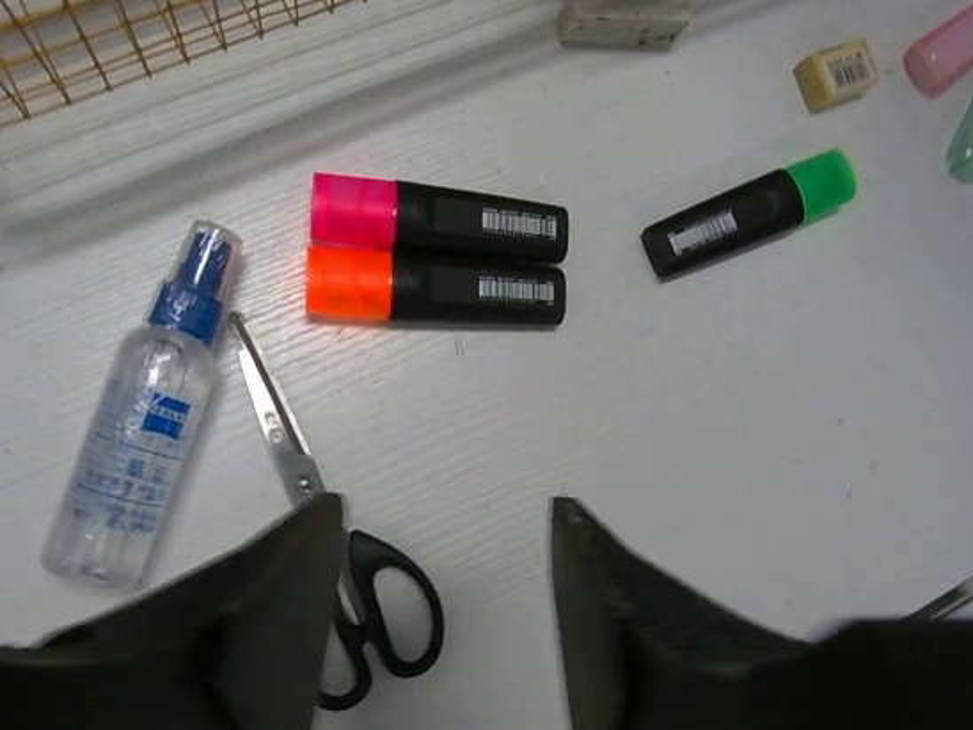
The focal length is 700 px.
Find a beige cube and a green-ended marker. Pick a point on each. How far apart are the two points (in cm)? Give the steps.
Beige cube: pixel (835, 73), depth ≈ 32.0 cm
Green-ended marker: pixel (746, 217), depth ≈ 30.6 cm
Offset across the image ≈ 8.6 cm
Depth offset = 32.0 - 30.6 = 1.4 cm
Straight-line distance = sqrt(offset across the image^2 + depth offset^2) = sqrt(8.6^2 + 1.4^2) = 8.7 cm
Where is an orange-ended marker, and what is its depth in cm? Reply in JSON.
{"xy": [435, 288], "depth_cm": 27.2}
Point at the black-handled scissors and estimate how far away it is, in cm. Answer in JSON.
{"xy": [380, 604], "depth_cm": 27.9}
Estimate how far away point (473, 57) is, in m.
0.29
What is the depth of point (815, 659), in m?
0.04
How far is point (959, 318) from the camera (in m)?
0.35
